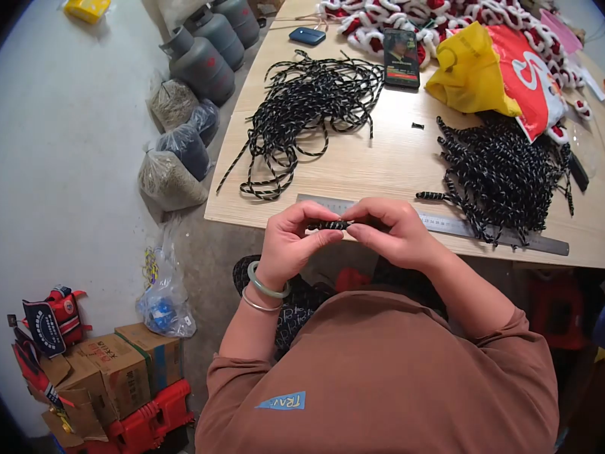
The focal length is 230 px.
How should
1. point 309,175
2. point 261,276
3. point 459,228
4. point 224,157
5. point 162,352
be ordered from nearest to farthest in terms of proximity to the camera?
point 261,276 → point 459,228 → point 309,175 → point 224,157 → point 162,352

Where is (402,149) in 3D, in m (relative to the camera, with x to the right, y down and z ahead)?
(0.183, -0.142, 0.385)

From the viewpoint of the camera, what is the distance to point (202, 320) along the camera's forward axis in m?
1.214

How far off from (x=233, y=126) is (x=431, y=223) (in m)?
0.455

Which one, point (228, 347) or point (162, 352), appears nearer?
point (228, 347)

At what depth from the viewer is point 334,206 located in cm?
40.0

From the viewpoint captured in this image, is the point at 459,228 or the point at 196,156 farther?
the point at 196,156

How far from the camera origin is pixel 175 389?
40.95 inches

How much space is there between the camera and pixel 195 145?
1180mm

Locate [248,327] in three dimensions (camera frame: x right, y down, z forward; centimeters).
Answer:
(-8.3, 15.3, 32.5)

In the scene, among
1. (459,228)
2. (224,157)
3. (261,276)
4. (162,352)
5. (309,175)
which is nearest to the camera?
(261,276)

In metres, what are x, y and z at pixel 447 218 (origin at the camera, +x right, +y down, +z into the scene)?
(0.247, -0.014, 0.343)

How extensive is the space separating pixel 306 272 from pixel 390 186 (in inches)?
31.89

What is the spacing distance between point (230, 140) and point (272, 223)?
11.25 inches

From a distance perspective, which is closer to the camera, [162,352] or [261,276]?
[261,276]

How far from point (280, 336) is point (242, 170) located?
1.301ft

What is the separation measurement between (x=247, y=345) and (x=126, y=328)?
1.298 metres

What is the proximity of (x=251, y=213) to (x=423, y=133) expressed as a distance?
0.368 meters

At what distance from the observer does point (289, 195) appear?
0.420 metres

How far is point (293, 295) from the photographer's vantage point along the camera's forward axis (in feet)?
1.935

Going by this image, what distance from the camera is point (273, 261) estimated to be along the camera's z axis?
0.934 ft

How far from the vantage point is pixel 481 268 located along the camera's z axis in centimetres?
90.7

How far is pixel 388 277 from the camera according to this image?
543 millimetres
